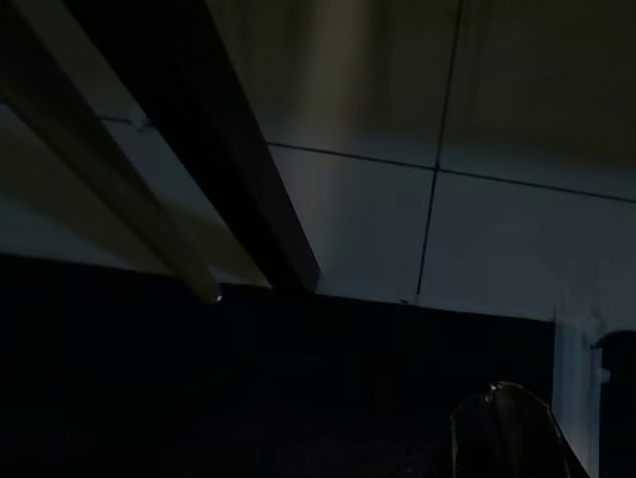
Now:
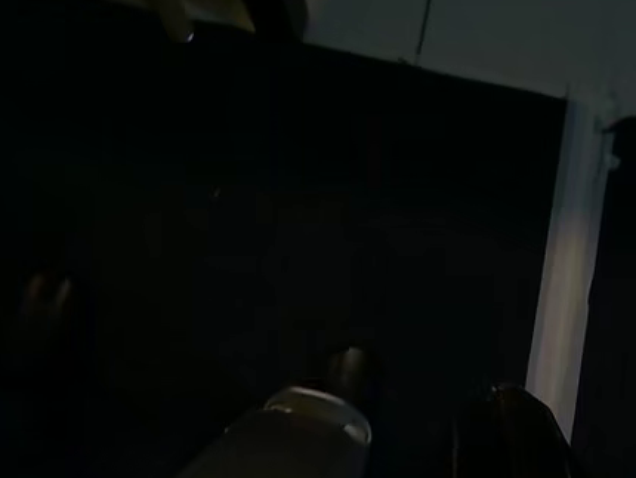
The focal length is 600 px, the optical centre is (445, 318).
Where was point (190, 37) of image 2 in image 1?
[218, 298]
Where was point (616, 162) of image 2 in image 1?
[606, 375]
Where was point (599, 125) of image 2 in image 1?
[587, 342]
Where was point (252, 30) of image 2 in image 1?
[269, 287]
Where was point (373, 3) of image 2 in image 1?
[376, 255]
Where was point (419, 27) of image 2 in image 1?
[417, 271]
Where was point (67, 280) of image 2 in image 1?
out of view
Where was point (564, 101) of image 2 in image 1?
[552, 324]
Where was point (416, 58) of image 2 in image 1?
[416, 298]
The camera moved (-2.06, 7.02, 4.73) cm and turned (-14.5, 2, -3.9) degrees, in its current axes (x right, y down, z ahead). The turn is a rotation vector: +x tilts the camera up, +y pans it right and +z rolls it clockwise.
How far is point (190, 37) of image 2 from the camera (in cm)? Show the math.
Same point in image 1: (218, 298)
Lens distortion: small
With the camera's turn undone = (218, 298) rotated by (14.5, -2, 3.9) degrees = (190, 122)
Disparity in y = 122 - 37 = 85 px
Pixels from centre = 122 - 318 = -196 px
Depth = (focal length * move down - pixels from centre * move ahead) / disparity = (600 * 7.02 - (-196) * 4.73) / 85 = (4212 - (-927.08)) / 85 = 5139.08 / 85 = 60.5 cm
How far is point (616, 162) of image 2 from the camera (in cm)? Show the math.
Same point in image 1: (606, 375)
Lens distortion: small
With the camera's turn undone = (606, 375) rotated by (14.5, -2, 3.9) degrees = (585, 233)
Disparity in y = 233 - 162 = 71 px
Pixels from centre = 233 - 318 = -85 px
Depth = (focal length * move down - pixels from centre * move ahead) / disparity = (600 * 7.02 - (-85) * 4.73) / 71 = (4212 - (-402.05)) / 71 = 4614.05 / 71 = 65.0 cm
